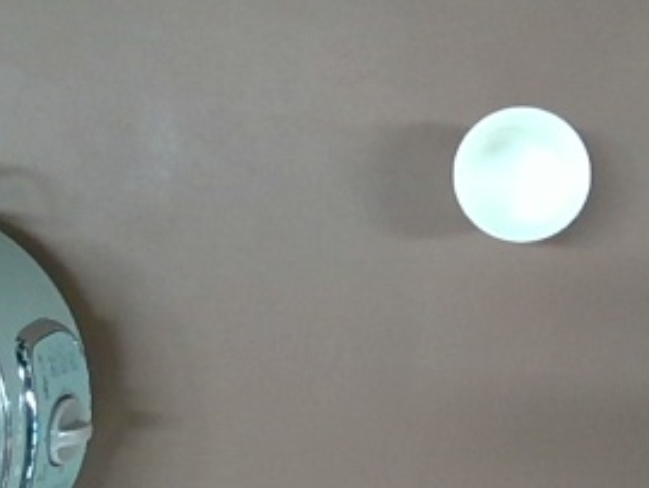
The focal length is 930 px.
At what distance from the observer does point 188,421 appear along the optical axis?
63.1 cm

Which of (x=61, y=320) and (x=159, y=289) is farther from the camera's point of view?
(x=159, y=289)

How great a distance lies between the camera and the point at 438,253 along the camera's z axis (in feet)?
2.01

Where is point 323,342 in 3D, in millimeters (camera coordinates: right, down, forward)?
(0, 66, 621)

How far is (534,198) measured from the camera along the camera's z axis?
57.3cm

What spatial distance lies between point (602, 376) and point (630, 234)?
9.6cm

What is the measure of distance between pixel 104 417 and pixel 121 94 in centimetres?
21.5

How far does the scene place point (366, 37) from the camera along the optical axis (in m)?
0.61

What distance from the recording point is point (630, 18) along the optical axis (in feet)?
1.95

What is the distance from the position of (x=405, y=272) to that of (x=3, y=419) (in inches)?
10.18

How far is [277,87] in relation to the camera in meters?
0.62

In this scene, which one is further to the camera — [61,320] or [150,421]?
[150,421]

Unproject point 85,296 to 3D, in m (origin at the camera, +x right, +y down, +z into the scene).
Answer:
(-0.158, 0.036, 0.636)

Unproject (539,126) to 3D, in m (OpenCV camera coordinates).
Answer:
(0.130, -0.071, 0.554)

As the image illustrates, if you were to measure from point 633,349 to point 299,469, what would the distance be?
0.776ft

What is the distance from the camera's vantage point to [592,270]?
23.70 inches

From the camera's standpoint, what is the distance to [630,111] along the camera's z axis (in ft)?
1.96

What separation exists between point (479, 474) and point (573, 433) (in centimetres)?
6.8

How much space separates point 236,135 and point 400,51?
12.1 centimetres

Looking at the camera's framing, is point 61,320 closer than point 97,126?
Yes

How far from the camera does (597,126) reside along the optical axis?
0.60 metres
